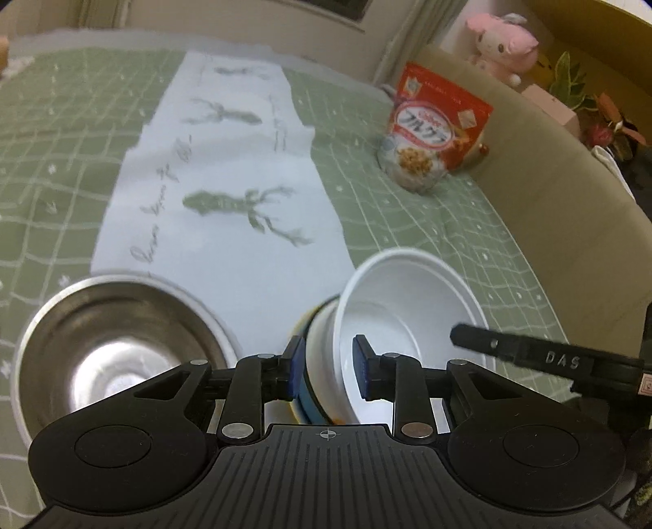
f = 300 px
pixel (331, 218) observed depth	0.421m
pixel (443, 22) observed depth	1.403m
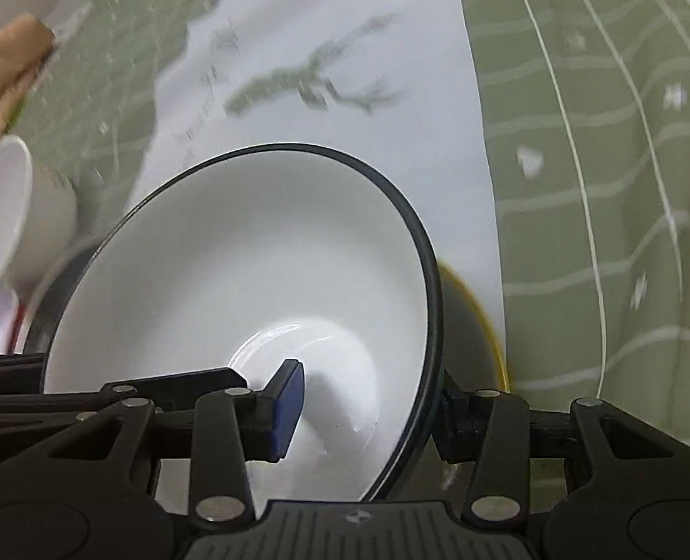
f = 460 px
pixel (638, 357) observed depth	0.146m
pixel (593, 265) observed depth	0.198m
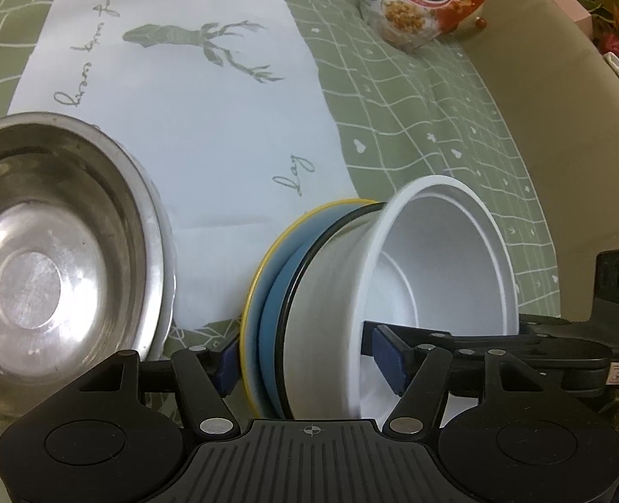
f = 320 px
pixel (520, 210) observed depth	0.488m
pixel (189, 232) observed depth	0.198m
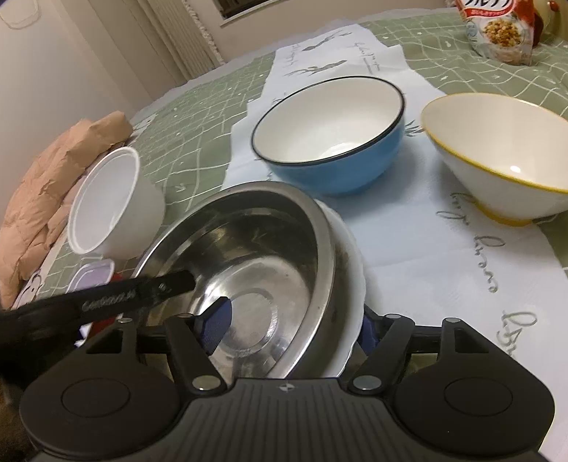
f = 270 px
pixel (62, 211) observed depth	0.606m
pixel (153, 215) observed depth	0.300m
